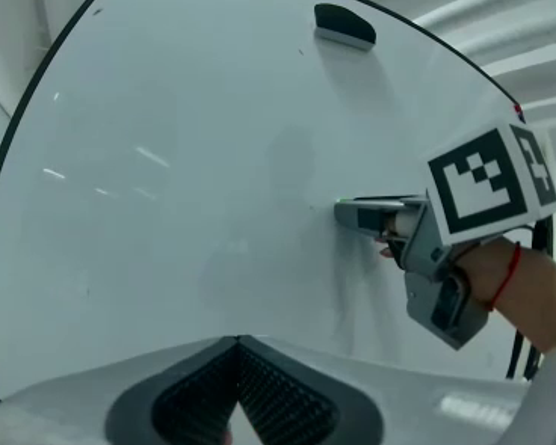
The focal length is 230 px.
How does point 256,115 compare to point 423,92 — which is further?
point 423,92

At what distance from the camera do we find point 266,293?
0.838 ft

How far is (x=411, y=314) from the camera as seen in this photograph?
19.7cm

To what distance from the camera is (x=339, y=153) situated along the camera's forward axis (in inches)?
11.97

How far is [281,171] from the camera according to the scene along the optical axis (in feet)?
0.91

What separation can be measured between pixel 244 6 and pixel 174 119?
26.5 cm

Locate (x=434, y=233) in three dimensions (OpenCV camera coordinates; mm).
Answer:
(115, 8, 157)

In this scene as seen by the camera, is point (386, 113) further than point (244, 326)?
Yes

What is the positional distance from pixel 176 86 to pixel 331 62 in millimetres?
247

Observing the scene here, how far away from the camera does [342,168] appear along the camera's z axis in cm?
30.2

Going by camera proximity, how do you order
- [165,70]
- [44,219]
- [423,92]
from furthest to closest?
[423,92] > [165,70] > [44,219]

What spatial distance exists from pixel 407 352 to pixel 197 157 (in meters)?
0.40

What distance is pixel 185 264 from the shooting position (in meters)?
0.23

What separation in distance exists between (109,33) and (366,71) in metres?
0.43

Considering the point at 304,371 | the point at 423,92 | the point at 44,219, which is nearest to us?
the point at 304,371

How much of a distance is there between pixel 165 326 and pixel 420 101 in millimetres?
537

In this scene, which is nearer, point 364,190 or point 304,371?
point 304,371

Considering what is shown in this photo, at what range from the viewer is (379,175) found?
1.045ft

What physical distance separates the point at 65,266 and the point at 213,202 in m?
0.20

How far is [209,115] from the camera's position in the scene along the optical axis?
26.2cm

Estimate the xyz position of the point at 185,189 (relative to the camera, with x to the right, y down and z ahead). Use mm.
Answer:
(-105, -38, 243)

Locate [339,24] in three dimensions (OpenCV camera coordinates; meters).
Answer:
(0.118, -0.328, 0.314)

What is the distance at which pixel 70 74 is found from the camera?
0.21 metres
